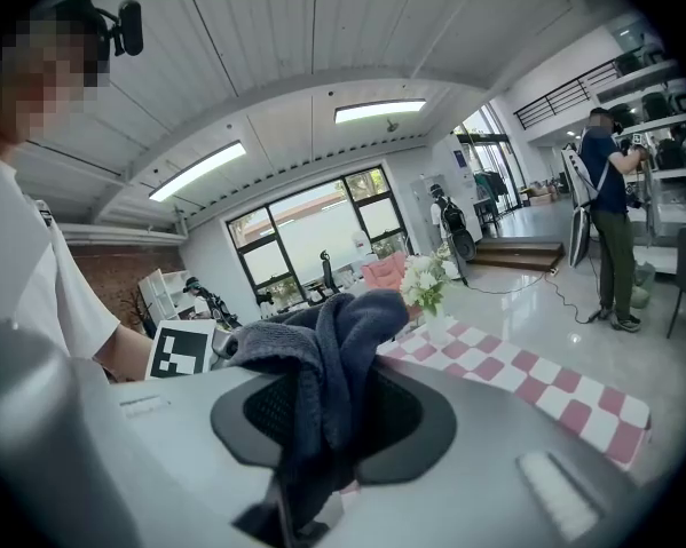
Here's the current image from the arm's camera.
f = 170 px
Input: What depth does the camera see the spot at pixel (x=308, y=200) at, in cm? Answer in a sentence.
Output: The distance from the camera to the spot at pixel (x=308, y=200) is 335.2 centimetres.
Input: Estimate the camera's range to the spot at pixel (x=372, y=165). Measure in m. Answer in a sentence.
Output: The estimated depth of the spot at pixel (x=372, y=165) from the camera is 3.272 metres.
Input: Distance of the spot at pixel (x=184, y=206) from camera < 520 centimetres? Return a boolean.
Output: True
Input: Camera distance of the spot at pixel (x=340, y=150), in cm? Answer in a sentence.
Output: The camera is separated from the spot at pixel (x=340, y=150) by 290.2 centimetres.
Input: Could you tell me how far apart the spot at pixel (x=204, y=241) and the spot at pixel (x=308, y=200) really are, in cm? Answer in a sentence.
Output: The spot at pixel (x=204, y=241) and the spot at pixel (x=308, y=200) are 232.1 centimetres apart.
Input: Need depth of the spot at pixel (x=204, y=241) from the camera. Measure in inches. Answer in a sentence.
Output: The camera sees the spot at pixel (x=204, y=241) at a depth of 114.6 inches.
